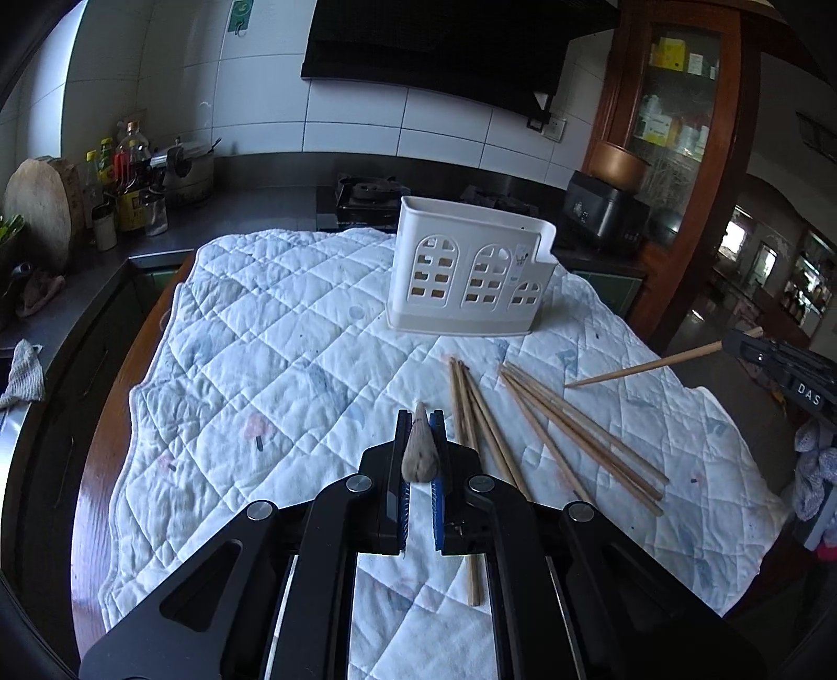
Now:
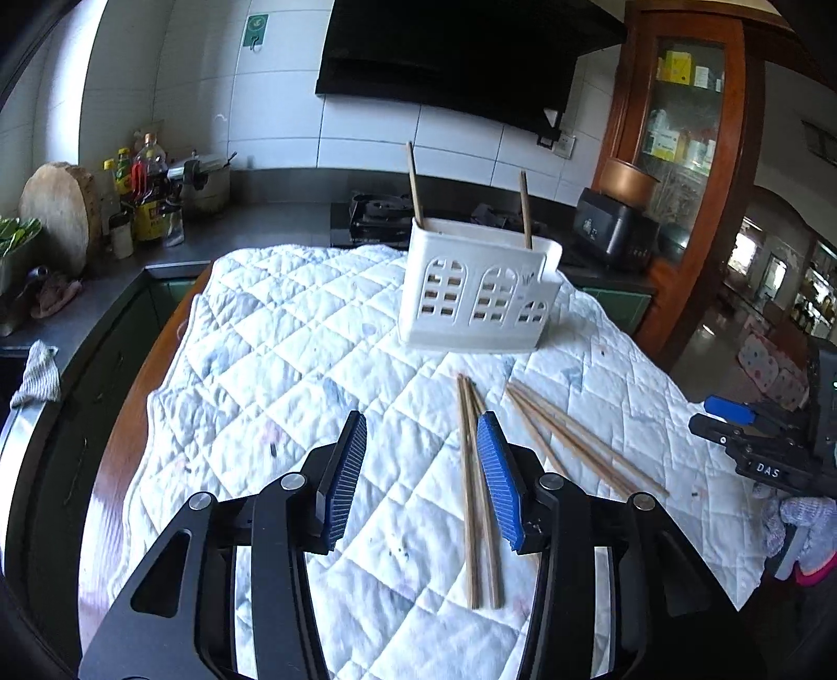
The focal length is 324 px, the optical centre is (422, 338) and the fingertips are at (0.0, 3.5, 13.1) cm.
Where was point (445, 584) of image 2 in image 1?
[444, 580]
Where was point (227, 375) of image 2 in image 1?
[211, 365]
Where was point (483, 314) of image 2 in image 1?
[475, 296]
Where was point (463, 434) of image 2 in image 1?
[457, 421]
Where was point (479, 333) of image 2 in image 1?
[471, 316]
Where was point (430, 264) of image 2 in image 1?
[420, 245]
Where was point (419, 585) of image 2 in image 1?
[417, 583]
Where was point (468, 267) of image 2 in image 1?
[460, 246]
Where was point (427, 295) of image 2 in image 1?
[417, 277]
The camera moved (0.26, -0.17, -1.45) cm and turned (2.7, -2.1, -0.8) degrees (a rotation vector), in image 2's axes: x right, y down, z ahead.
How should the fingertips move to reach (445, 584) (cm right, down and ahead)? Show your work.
Match in image 1: (444, 580)
Lens distortion: too large to triangulate
Estimated depth ≈ 17.5 cm
Right of the camera ≈ 1.6 cm
Down from the camera ≈ 16.9 cm
From the fingertips = (right, down, depth) - fingertips = (1.6, 16.9, 17.5) - (0.0, 3.5, 13.1) = (1.6, 13.4, 4.4) cm
Between the fingers? no
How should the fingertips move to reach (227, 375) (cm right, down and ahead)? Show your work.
Match in image 1: (211, 365)
Lens distortion: too large to triangulate
Estimated depth ≈ 29.6 cm
Right of the camera ≈ -20.6 cm
Down from the camera ≈ 4.0 cm
From the fingertips = (right, down, depth) - fingertips = (-20.6, 4.0, 29.6) - (0.0, 3.5, 13.1) = (-20.6, 0.5, 16.5) cm
Between the fingers? no
